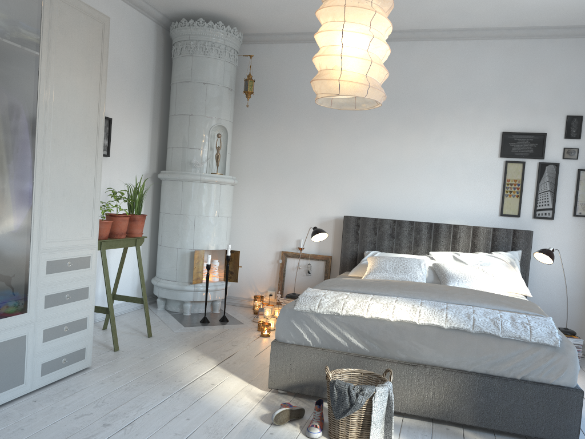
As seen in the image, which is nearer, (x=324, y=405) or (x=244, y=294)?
(x=324, y=405)

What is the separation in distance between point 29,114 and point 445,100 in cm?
354

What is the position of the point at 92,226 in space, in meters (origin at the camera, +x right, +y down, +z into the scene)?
(-1.23, -0.01, 3.10)

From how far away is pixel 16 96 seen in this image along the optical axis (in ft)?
12.2

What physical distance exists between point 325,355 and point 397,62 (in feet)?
10.4

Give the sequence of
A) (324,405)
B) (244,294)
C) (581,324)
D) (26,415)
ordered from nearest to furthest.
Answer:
(26,415) < (324,405) < (581,324) < (244,294)

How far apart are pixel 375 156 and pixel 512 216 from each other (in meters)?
1.37

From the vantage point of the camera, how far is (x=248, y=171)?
5333 millimetres

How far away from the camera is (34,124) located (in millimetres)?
3873

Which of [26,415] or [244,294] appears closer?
[26,415]

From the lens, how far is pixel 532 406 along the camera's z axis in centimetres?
258

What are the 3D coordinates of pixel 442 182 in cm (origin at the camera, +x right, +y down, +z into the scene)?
(141, -43, 477)

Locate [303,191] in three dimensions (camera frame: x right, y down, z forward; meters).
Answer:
(0.11, -0.38, 5.16)

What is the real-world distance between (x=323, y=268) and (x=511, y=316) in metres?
2.48

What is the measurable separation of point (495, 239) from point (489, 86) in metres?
1.40

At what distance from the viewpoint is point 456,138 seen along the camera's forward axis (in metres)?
4.73

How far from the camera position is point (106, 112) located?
4.27 meters

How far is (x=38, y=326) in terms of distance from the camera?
2750 mm

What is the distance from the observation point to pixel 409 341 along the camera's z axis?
2718 millimetres

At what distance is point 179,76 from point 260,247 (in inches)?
73.3

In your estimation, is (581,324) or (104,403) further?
(581,324)

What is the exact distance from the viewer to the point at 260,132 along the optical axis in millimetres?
5278

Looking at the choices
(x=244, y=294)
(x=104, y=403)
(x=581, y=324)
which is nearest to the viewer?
(x=104, y=403)
